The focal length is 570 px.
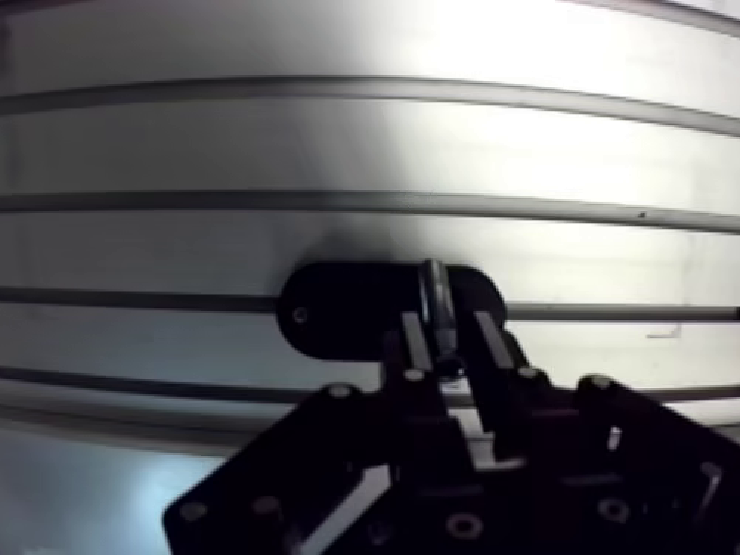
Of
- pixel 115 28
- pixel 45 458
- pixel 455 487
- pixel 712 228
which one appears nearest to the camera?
pixel 455 487

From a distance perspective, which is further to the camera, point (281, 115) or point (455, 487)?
point (281, 115)

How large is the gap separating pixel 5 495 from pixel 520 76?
0.385 m

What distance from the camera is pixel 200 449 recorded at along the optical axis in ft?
0.918

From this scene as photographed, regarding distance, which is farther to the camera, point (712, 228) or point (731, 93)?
point (712, 228)

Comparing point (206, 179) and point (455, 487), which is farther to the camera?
point (206, 179)

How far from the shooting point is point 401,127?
0.772ft

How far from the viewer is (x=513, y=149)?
23.8cm

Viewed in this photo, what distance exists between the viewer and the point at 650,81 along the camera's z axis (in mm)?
226

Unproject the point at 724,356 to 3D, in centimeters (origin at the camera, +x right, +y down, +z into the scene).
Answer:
(20.3, 4.4, 27.6)

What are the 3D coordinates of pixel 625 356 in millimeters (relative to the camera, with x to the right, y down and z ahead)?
(134, 41, 274)

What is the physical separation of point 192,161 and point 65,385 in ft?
0.493

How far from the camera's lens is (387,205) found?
0.252 m

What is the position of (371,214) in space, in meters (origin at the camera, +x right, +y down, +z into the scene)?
(0.001, -0.028, 0.248)

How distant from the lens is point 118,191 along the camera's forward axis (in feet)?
0.806

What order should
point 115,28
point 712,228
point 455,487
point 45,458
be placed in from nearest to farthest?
point 455,487 → point 115,28 → point 712,228 → point 45,458

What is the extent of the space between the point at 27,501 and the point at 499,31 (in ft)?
1.241

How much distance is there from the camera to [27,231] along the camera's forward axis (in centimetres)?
24.8

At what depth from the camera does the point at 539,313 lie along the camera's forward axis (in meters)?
0.270

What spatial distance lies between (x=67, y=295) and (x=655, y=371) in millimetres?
314

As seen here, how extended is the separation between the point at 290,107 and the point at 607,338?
0.190 m

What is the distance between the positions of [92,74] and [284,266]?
12.7 centimetres

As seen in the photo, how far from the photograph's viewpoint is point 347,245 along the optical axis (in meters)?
0.253
